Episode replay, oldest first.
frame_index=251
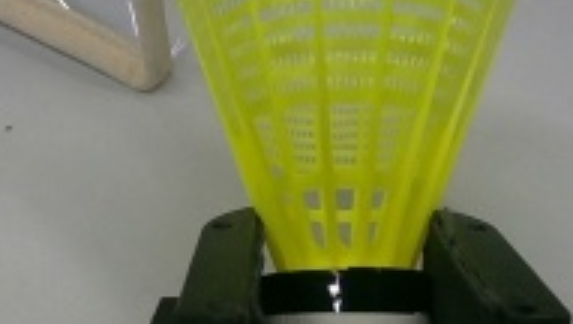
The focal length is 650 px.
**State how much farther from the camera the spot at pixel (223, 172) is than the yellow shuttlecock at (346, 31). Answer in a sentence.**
How much farther the spot at pixel (223, 172) is than the yellow shuttlecock at (346, 31) from the camera: 0.084 m.

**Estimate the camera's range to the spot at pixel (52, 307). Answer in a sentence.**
Measured from the camera, the spot at pixel (52, 307) is 0.140 m away.

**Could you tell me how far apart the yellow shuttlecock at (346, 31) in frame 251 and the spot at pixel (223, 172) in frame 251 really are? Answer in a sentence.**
The actual distance between the yellow shuttlecock at (346, 31) in frame 251 and the spot at pixel (223, 172) in frame 251 is close to 0.088 m.

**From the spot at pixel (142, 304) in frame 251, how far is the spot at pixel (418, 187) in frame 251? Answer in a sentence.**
The 3D distance between the spot at pixel (142, 304) in frame 251 and the spot at pixel (418, 187) in frame 251 comes to 0.081 m.

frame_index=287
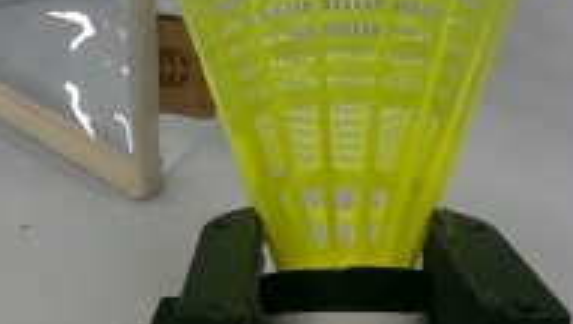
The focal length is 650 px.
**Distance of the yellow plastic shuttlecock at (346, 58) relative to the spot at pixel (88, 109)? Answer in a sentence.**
The distance of the spot at pixel (88, 109) from the yellow plastic shuttlecock at (346, 58) is about 0.174 m.

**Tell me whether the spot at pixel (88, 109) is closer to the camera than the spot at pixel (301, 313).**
no

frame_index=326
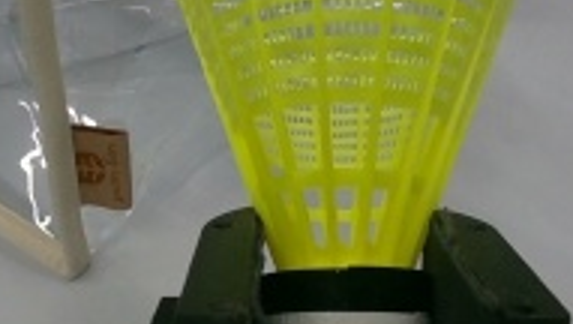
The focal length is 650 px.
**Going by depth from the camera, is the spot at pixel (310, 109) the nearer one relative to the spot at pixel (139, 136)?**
yes

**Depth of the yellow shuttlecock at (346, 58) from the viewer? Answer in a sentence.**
The camera is separated from the yellow shuttlecock at (346, 58) by 0.076 m.

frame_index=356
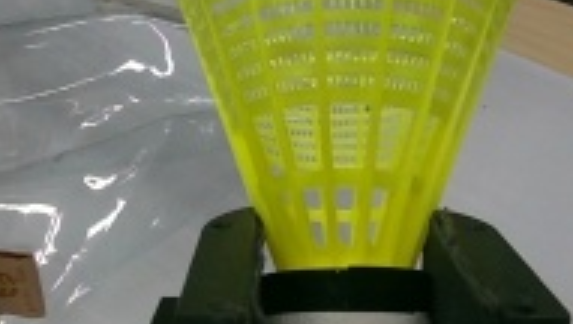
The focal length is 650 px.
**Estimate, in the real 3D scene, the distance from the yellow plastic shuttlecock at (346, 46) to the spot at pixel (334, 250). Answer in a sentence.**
The 3D distance between the yellow plastic shuttlecock at (346, 46) and the spot at pixel (334, 250) comes to 0.025 m.

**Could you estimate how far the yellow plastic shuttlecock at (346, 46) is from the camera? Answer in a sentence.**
From the lens, the yellow plastic shuttlecock at (346, 46) is about 0.078 m away.

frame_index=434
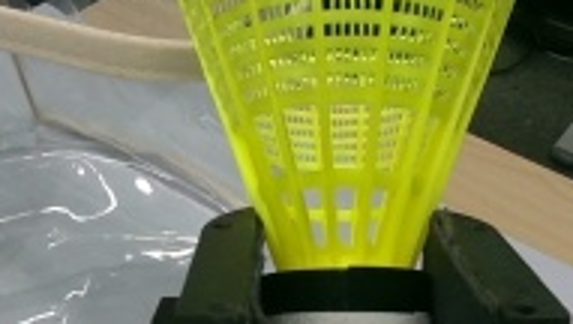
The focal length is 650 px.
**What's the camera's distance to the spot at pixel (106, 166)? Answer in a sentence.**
From the look of it, the spot at pixel (106, 166) is 0.414 m from the camera.

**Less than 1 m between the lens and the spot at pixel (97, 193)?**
yes

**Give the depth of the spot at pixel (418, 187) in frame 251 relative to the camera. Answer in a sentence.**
Relative to the camera, the spot at pixel (418, 187) in frame 251 sits at a depth of 0.079 m.

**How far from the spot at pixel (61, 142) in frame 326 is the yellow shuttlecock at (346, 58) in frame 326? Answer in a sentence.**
Measured point to point, the yellow shuttlecock at (346, 58) in frame 326 and the spot at pixel (61, 142) in frame 326 are 0.141 m apart.

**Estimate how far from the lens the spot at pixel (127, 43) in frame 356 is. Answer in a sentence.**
From the lens, the spot at pixel (127, 43) in frame 356 is about 0.386 m away.

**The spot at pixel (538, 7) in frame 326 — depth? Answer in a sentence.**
The spot at pixel (538, 7) in frame 326 appears at a camera distance of 0.325 m.

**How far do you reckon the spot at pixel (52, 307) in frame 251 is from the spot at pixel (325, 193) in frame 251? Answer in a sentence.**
A straight line from the spot at pixel (52, 307) in frame 251 to the spot at pixel (325, 193) in frame 251 would be 0.088 m long.

